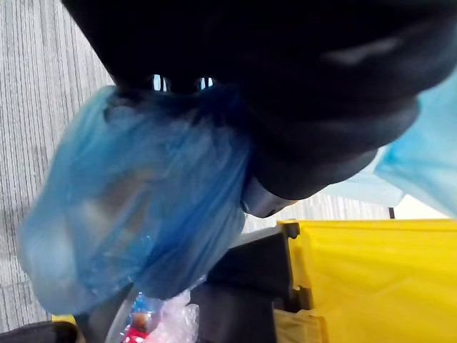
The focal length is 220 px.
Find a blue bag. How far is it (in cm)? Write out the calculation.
Position in the image: (137, 206)
Edges: (38, 200), (239, 200)
Apparent size = 239 - 38 = 201 px
Real size: about 7.8 cm
Depth = focal length * real size / apparent size = 220 * 7.8 / 201 = 8.5 cm
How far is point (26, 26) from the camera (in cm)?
43.5
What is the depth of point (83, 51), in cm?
49.9
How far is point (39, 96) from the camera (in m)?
0.439
